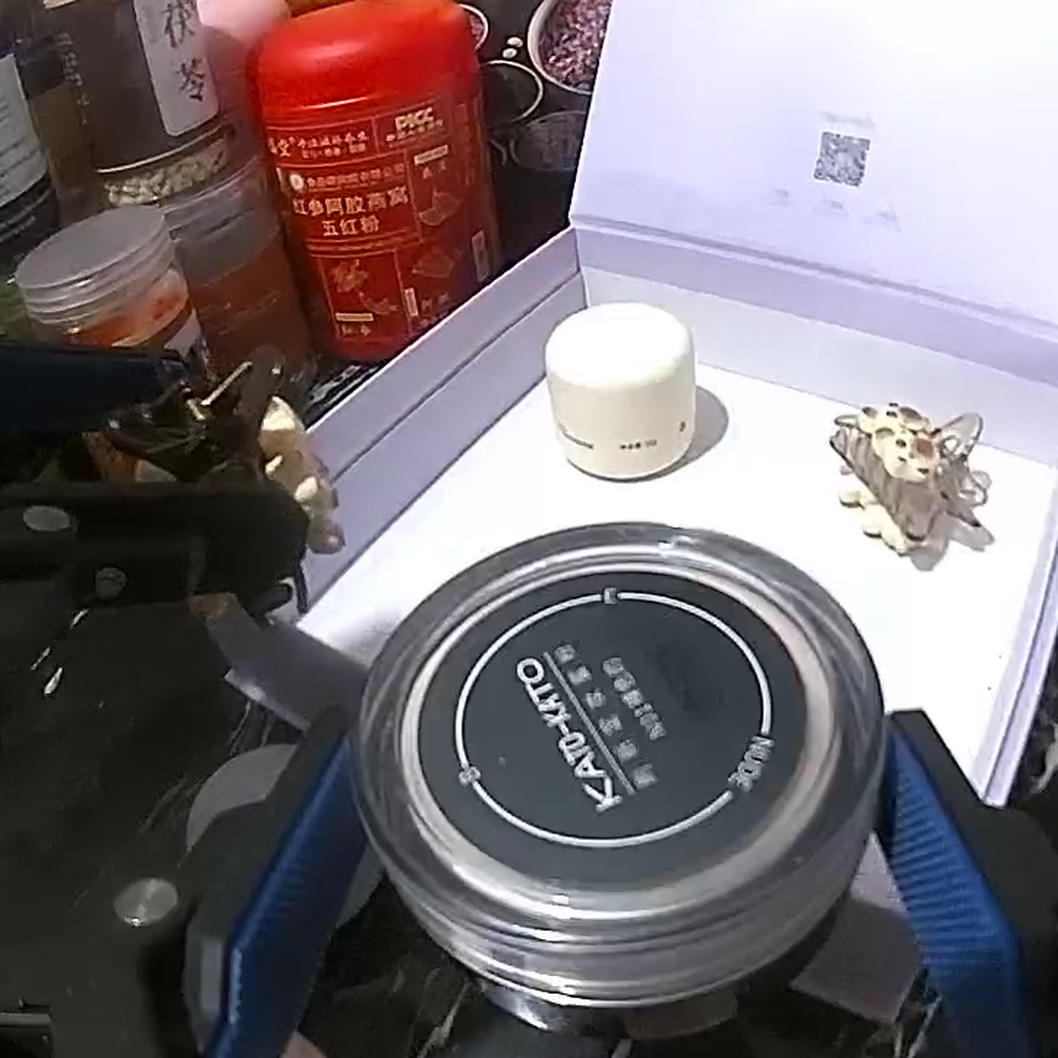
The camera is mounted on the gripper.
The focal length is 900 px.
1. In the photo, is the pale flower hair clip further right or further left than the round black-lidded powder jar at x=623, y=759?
right
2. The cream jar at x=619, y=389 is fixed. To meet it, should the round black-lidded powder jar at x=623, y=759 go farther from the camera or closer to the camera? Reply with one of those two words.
farther
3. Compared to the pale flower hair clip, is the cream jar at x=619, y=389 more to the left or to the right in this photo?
left
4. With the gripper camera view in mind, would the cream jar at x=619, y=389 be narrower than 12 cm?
yes
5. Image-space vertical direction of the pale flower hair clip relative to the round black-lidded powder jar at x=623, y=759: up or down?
up
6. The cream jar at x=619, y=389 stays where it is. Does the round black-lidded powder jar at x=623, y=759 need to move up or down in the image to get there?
up
